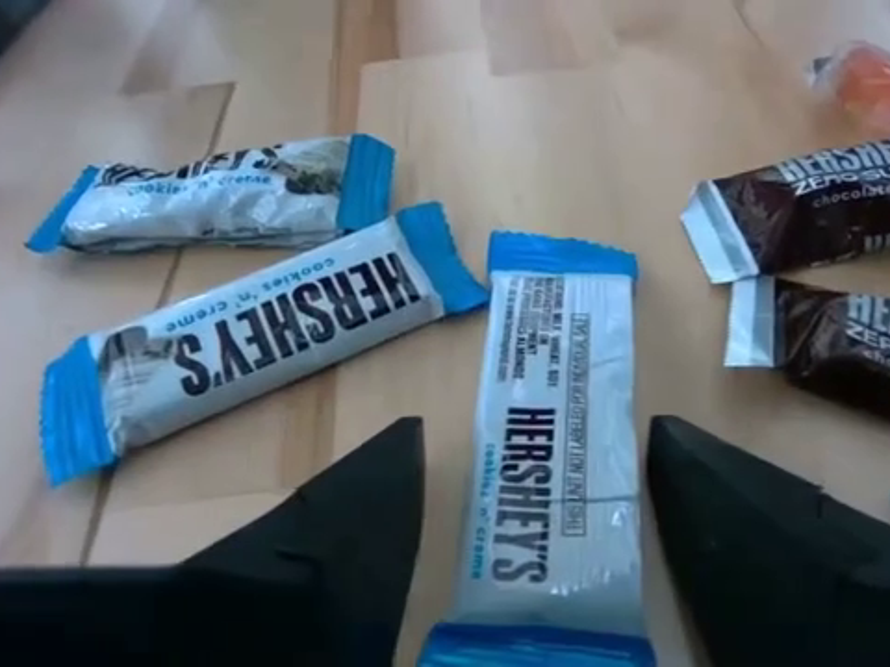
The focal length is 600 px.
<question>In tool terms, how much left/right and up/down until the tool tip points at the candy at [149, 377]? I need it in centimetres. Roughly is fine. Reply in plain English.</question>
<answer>For a straight-on approach to the candy at [149, 377], shift the end effector 8 centimetres left and 1 centimetre up.</answer>
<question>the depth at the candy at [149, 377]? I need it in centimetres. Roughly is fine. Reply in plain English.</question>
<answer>Along the camera's viewing axis, the candy at [149, 377] is 12 centimetres out.</answer>
